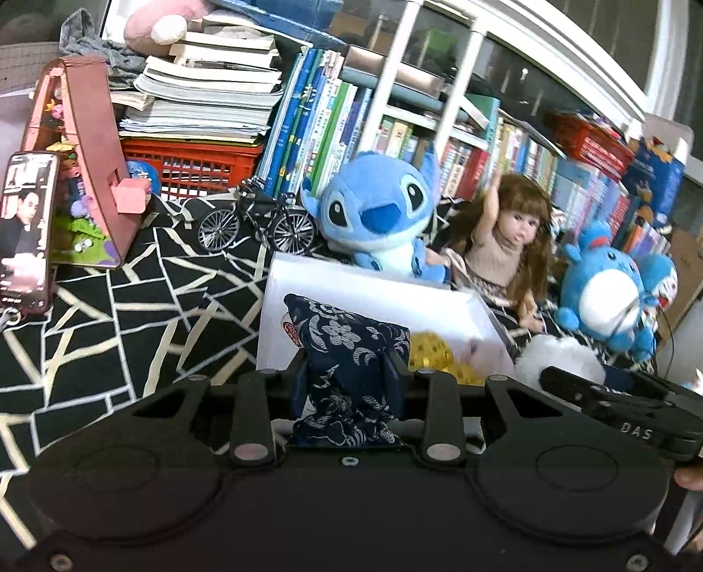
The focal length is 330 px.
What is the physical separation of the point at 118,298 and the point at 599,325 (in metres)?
0.773

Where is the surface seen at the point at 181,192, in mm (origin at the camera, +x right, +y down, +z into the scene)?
(-246, -126, 426)

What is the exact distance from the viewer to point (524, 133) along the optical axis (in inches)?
21.55

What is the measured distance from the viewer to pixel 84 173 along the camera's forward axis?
0.251 m

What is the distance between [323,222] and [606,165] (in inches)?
27.73

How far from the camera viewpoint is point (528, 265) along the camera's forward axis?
1.631ft

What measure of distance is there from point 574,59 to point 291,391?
941 mm

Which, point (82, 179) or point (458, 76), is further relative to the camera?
point (458, 76)

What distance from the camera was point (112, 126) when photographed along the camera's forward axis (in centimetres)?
30.2

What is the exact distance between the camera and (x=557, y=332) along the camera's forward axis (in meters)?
0.525

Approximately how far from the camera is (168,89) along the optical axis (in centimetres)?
33.0

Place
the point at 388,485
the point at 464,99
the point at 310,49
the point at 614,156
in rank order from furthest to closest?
the point at 614,156, the point at 464,99, the point at 310,49, the point at 388,485

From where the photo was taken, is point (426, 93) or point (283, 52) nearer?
point (283, 52)

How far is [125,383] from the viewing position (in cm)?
21.5

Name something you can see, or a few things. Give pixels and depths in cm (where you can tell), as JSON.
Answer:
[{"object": "toy bicycle", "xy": [259, 224], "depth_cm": 45.5}, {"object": "white box", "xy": [281, 317]}, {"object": "doll", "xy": [509, 251], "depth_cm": 49.5}, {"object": "phone", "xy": [26, 229]}, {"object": "navy floral cloth pouch", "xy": [346, 347]}, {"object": "round blue plush", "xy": [610, 299], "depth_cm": 48.2}]

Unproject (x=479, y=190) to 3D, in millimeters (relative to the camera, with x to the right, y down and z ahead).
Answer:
(228, -154, 532)

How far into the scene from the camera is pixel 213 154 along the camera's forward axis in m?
0.401

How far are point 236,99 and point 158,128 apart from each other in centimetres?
11.2
